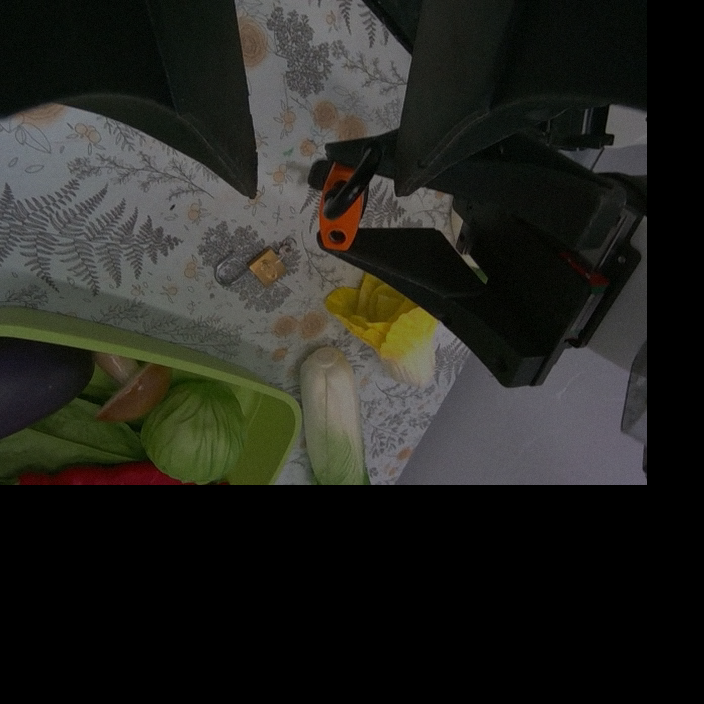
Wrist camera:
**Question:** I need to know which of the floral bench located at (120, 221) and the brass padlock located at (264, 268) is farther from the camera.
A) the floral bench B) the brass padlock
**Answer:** B

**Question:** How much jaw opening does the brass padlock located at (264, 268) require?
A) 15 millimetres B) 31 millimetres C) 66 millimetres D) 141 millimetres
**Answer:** B

